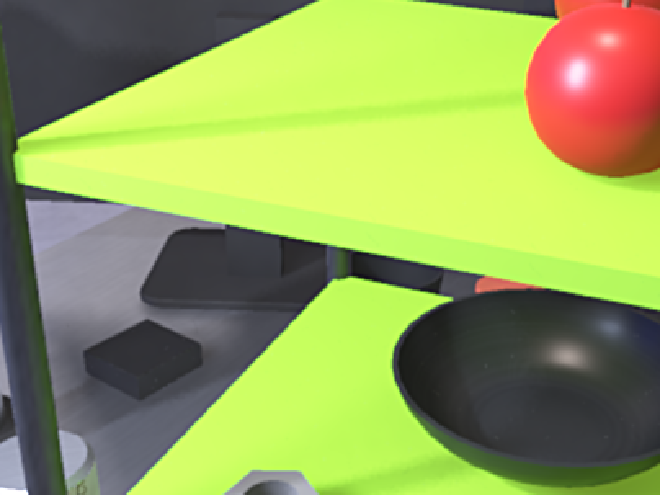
Q1. Need depth of the box at <142, 358> from the camera. Report lengths in meters.
A1. 0.914 m

Q2. Quick one: depth of the bowl at <552, 386> in meters?
A2. 0.553 m

Q3. Calculate the distance from point <276, 273> to the box at <142, 358>. Report lengths in meters.
A3. 0.204 m

